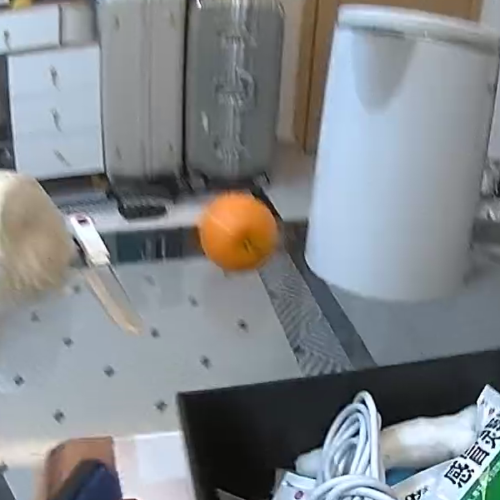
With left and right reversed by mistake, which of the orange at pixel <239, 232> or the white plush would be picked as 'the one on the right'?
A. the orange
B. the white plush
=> A
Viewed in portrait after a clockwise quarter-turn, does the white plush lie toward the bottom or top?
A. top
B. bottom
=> B
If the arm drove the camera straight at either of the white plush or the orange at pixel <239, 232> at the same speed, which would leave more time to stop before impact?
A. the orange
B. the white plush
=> A
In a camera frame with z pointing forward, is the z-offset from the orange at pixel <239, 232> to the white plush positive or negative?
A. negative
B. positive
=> A
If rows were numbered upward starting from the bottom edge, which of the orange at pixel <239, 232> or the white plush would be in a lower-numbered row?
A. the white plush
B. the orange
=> A
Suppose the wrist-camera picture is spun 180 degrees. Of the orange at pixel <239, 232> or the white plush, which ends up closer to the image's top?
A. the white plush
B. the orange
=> A
